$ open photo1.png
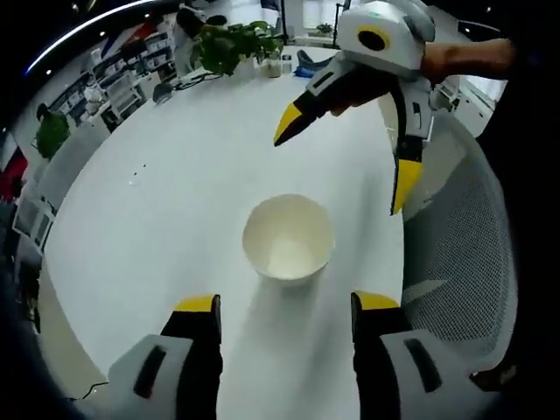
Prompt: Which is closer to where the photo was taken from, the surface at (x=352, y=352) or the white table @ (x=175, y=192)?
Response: The surface at (x=352, y=352)

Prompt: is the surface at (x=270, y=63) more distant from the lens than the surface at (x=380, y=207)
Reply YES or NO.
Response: YES

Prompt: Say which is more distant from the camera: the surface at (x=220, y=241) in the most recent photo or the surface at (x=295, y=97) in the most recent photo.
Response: The surface at (x=295, y=97) in the most recent photo

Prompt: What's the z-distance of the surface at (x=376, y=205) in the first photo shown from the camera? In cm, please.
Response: Approximately 28.8 cm

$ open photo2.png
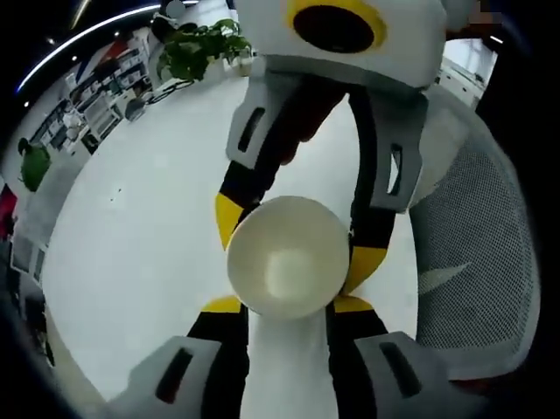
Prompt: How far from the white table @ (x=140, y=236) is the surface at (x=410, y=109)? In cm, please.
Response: Approximately 37.7 cm

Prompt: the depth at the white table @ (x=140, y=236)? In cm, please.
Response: Approximately 25.2 cm

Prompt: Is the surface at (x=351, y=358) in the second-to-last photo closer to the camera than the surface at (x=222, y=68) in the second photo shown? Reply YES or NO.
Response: YES

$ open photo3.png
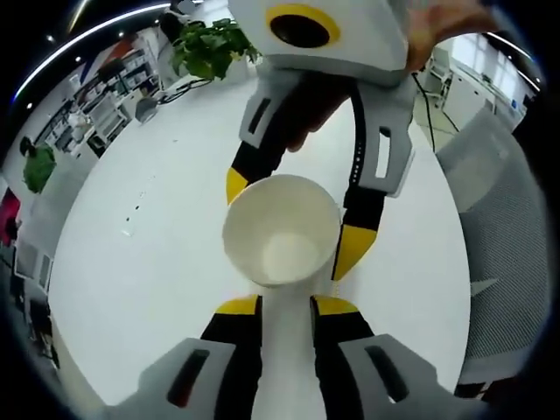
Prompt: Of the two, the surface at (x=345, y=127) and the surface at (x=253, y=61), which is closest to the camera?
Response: The surface at (x=345, y=127)

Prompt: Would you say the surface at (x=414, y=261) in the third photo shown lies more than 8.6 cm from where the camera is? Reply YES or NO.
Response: YES

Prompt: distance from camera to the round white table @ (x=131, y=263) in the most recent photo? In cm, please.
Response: Approximately 23.0 cm

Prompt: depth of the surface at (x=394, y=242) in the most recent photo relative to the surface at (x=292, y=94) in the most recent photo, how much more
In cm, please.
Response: Approximately 11.0 cm

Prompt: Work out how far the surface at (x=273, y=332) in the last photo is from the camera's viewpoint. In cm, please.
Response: Approximately 17.3 cm

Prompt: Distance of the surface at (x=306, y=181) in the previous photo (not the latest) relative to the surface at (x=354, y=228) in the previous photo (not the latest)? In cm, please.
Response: Approximately 18.7 cm

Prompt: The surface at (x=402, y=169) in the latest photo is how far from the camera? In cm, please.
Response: Approximately 8.1 cm

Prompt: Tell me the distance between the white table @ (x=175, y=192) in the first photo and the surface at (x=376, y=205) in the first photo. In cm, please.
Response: Approximately 37.3 cm

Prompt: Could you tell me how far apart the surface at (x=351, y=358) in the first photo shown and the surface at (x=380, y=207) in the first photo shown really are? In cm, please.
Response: Approximately 24.1 cm

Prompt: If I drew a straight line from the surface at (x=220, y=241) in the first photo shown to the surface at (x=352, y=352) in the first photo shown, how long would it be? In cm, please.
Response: Approximately 24.5 cm

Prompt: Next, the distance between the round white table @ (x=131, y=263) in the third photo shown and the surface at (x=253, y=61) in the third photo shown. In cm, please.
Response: Approximately 76.7 cm

